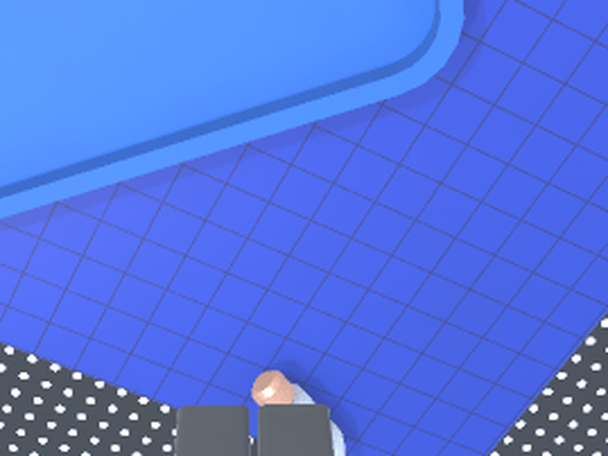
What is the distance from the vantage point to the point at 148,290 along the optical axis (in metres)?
0.38

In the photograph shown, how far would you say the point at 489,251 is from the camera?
15.11 inches

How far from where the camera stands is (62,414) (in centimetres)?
159.7

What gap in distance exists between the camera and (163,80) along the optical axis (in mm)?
335

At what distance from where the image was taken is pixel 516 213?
375 mm

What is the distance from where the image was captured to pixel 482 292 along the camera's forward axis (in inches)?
15.50

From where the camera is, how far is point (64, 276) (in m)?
0.38

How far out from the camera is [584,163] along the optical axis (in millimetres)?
366
